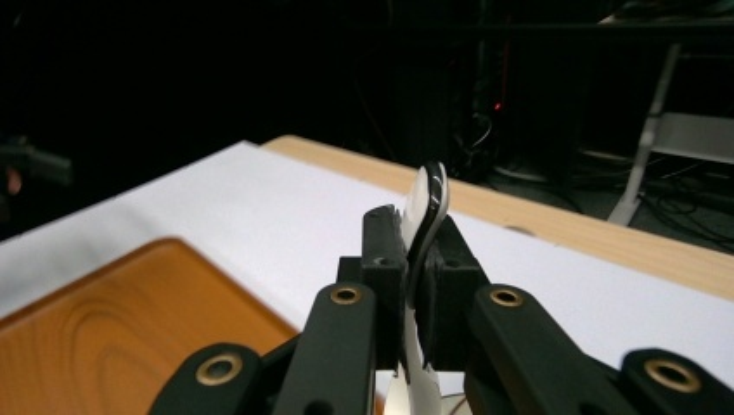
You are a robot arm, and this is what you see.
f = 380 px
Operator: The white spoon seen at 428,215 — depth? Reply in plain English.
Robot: Looking through the camera, the white spoon seen at 428,215 is about 0.081m away.
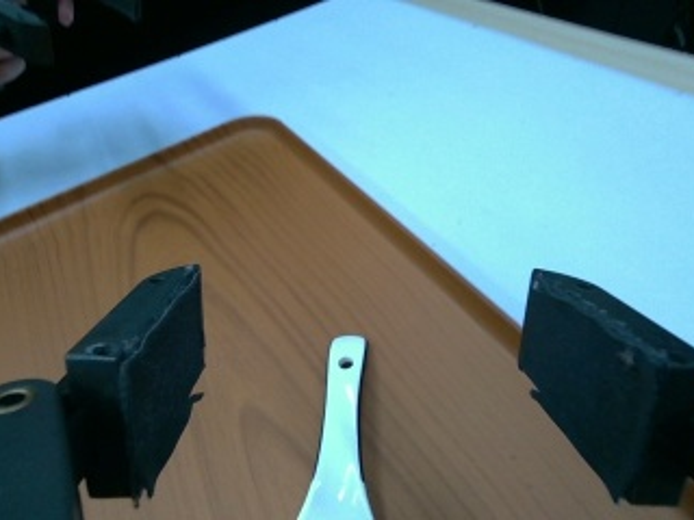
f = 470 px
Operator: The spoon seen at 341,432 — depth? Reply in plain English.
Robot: Looking through the camera, the spoon seen at 341,432 is about 0.183m away.
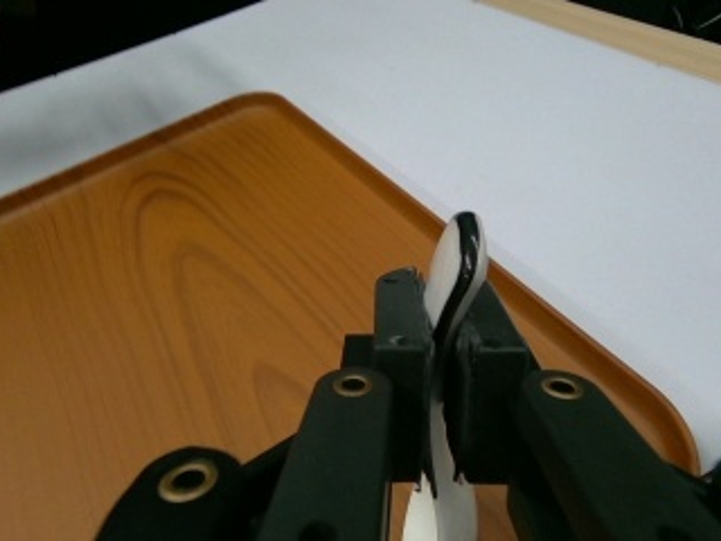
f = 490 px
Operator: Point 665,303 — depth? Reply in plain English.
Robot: Looking through the camera, point 665,303 is about 0.219m away.
